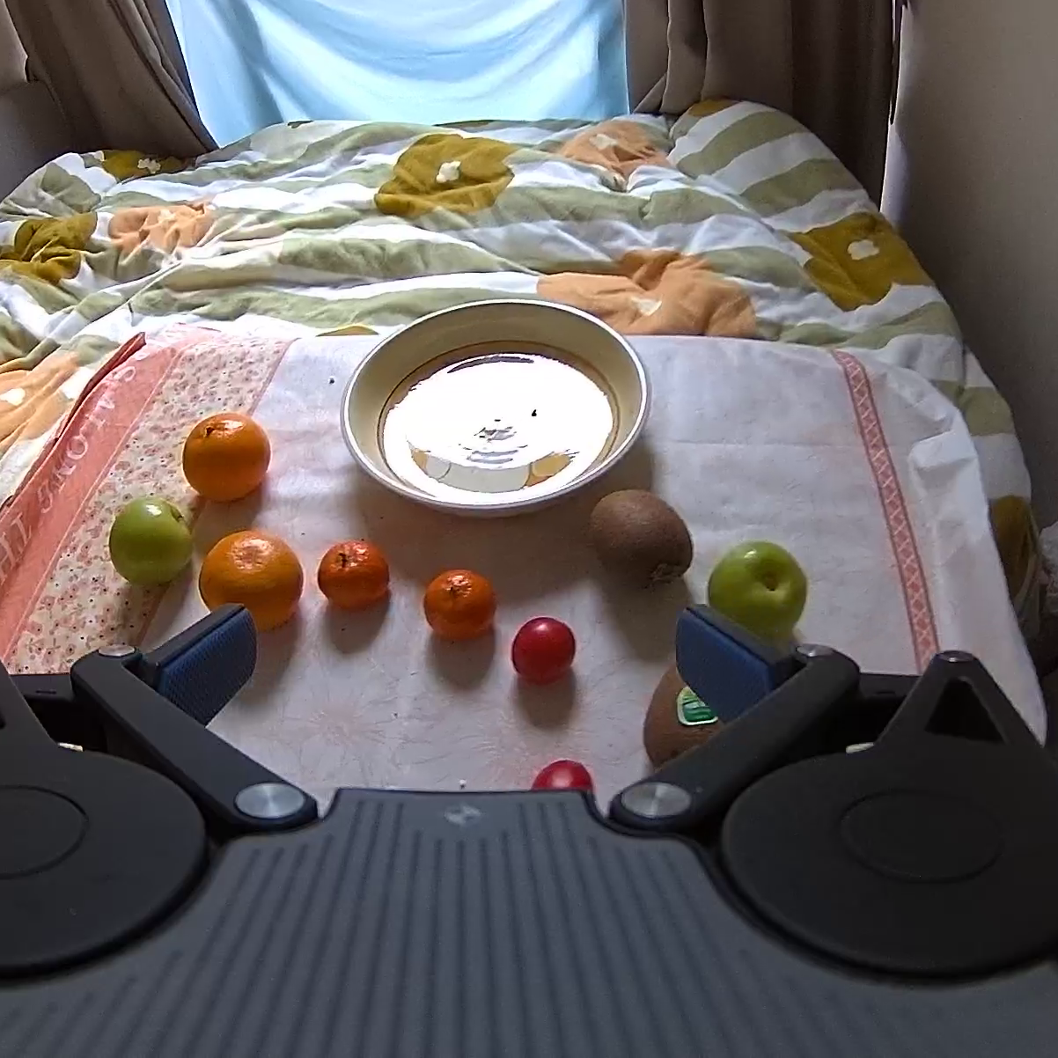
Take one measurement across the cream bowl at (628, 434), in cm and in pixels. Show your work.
Real span ≈ 19.6 cm
Opposite edges: (342, 406), (649, 406)
Span in the image = 649 - 342 = 307 px
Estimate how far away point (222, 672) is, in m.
0.112
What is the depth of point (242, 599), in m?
0.328
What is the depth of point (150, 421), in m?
0.499
